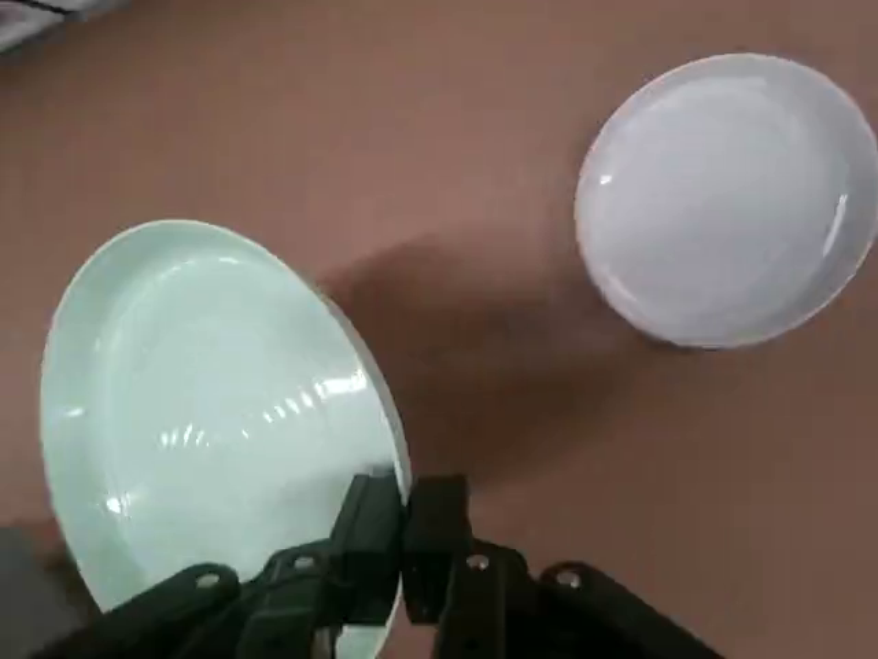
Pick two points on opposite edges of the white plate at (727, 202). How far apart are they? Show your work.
True span ≈ 18.4 cm
Opposite edges: (726, 55), (726, 346)
Span in pixels = 346 - 55 = 291 px
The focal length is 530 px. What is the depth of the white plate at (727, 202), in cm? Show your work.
Distance = focal length · true span / span in pixels = 530 · 18.4 / 291 = 33.5 cm
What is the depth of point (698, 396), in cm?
37.4
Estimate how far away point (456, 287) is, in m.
0.387
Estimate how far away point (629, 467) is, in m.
0.390
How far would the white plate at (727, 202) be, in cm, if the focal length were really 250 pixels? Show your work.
Distance = focal length · true span / span in pixels = 250 · 18.4 / 291 = 15.8 cm
